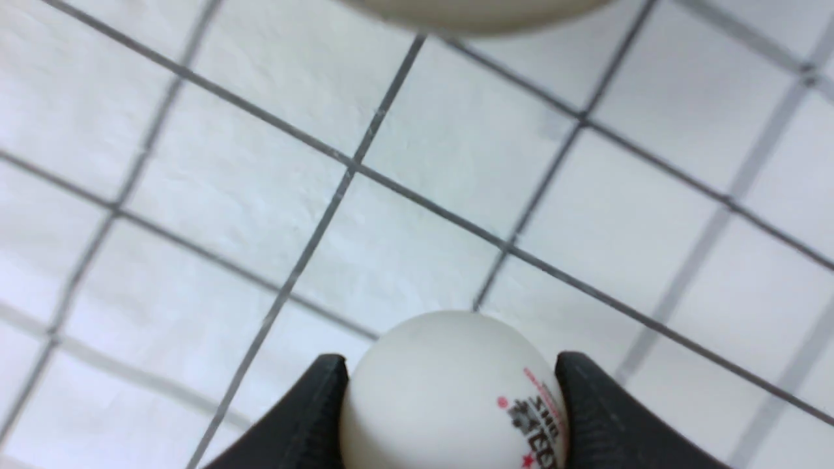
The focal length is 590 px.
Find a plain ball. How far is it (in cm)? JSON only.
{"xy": [453, 404], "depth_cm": 9.2}
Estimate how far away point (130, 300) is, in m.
0.143
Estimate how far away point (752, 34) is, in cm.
14.5
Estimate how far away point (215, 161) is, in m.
0.139
